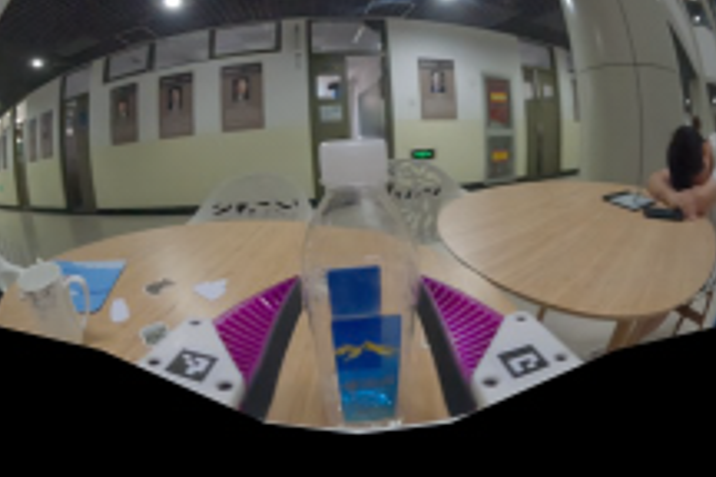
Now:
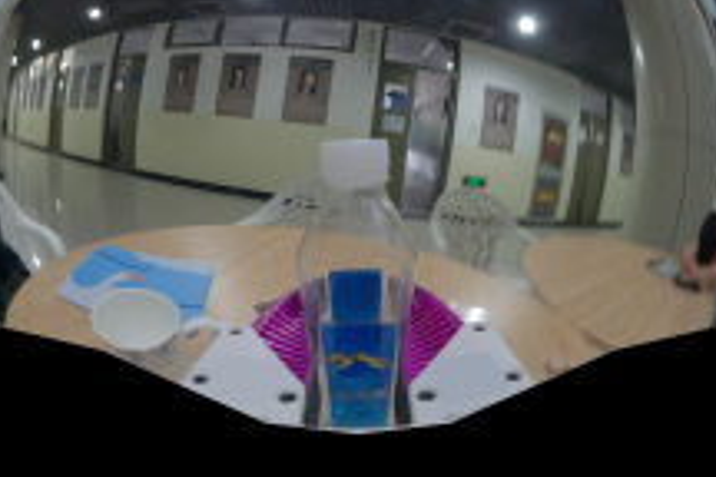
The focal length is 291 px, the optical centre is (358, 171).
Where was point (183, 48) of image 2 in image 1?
[121, 79]
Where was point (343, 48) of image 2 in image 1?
[270, 49]
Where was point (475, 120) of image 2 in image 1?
[414, 95]
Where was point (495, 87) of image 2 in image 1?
[427, 59]
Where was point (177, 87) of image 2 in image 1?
[121, 119]
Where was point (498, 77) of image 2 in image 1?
[429, 48]
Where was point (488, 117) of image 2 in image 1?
[426, 89]
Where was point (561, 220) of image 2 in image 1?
[522, 176]
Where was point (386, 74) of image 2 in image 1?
[315, 66]
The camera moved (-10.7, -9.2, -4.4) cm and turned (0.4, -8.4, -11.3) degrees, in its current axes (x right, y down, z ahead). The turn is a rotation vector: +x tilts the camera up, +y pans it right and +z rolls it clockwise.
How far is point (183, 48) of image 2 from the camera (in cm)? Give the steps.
In image 1: (121, 79)
Lens distortion: too large to triangulate
Estimated depth ≈ 358.8 cm
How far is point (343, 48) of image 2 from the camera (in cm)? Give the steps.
In image 1: (270, 49)
Lens distortion: too large to triangulate
Estimated depth ≈ 370.2 cm
